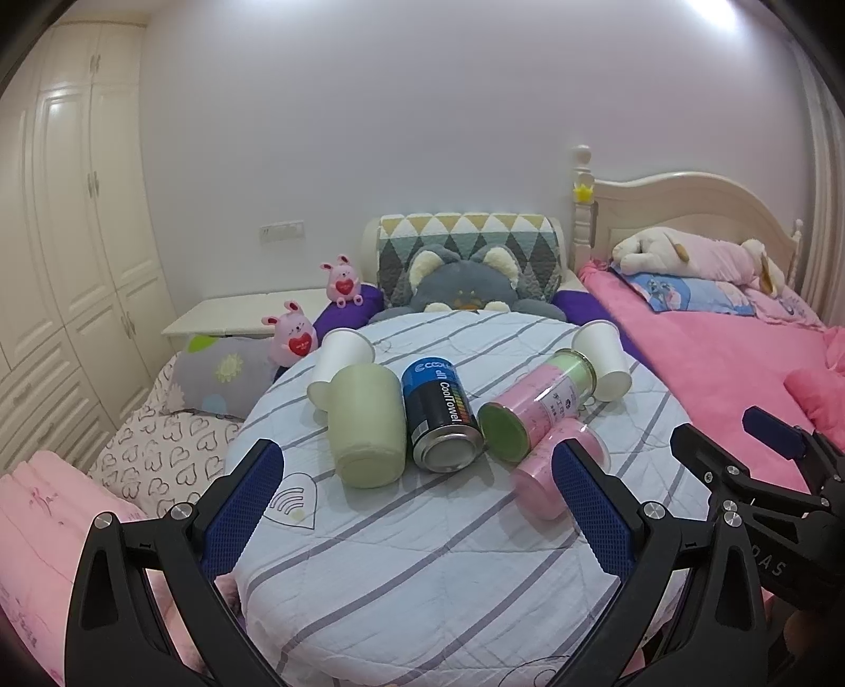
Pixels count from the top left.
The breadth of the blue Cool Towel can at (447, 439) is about 2 inches.
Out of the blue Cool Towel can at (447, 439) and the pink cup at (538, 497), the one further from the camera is the blue Cool Towel can.
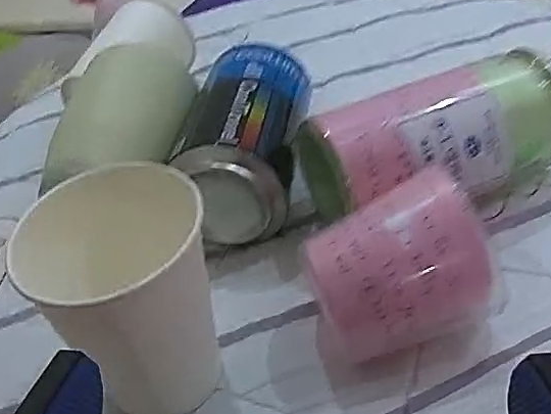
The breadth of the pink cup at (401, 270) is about 3 inches.
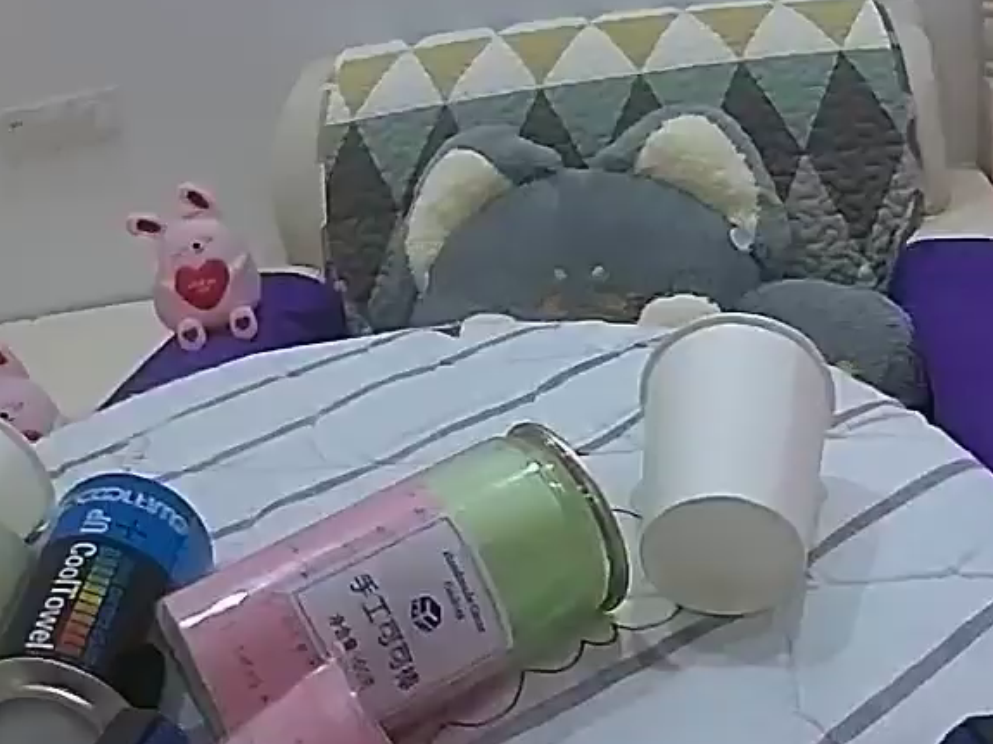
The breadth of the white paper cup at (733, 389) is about 2 inches.
